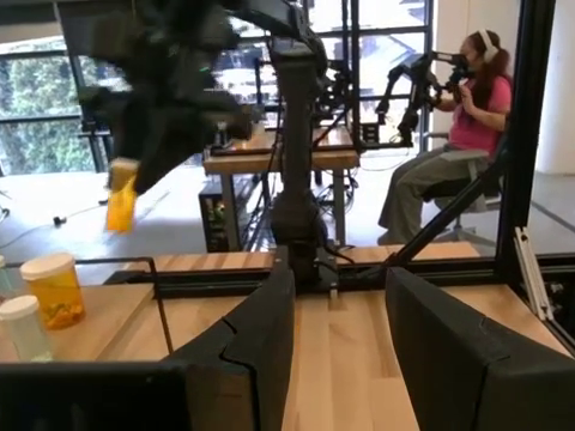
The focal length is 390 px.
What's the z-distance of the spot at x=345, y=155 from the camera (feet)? 6.1
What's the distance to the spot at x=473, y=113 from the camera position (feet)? 6.8
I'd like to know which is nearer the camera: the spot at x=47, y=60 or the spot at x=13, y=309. spot at x=13, y=309
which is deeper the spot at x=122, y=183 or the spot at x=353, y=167 spot at x=353, y=167
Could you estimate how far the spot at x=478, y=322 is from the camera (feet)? 0.2
